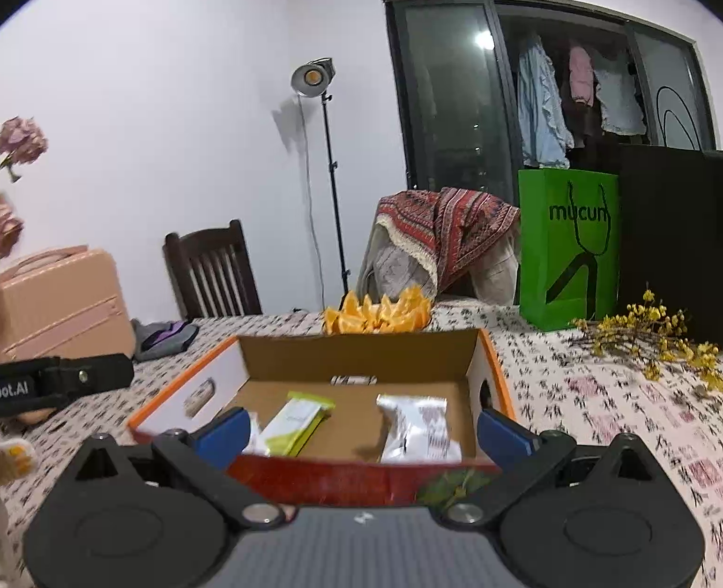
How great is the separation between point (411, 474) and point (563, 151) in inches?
104.70

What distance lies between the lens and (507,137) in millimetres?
1793

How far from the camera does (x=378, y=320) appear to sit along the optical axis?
1.957 ft

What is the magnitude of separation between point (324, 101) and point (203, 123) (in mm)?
762

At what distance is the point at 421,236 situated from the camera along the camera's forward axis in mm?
1172

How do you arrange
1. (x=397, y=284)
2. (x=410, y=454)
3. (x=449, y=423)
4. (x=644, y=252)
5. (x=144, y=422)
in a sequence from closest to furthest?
(x=410, y=454) → (x=144, y=422) → (x=449, y=423) → (x=644, y=252) → (x=397, y=284)

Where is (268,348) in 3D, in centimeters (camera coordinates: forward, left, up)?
(45.6, 12.6, -7.2)

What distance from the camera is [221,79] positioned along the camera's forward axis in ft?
3.763

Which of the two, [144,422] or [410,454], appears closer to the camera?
[410,454]

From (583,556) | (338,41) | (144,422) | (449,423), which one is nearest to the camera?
(583,556)

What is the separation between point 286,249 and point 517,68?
7.437ft

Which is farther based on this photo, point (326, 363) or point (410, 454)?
point (326, 363)

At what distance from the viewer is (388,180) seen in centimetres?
186.9

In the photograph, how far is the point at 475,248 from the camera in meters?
1.125

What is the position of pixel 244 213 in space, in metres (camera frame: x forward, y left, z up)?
(1.375, 0.484, 0.344)

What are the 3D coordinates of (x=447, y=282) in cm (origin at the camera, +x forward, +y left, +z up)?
(116.6, -29.3, 4.3)

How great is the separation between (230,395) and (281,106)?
5.751ft

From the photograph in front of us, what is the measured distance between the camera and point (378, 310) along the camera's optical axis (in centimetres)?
62.8

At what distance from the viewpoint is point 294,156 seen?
1.868 m

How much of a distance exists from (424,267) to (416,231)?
151 millimetres

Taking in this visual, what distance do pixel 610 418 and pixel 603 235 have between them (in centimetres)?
33.6

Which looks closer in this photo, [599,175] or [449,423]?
[449,423]

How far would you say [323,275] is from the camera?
1955 millimetres
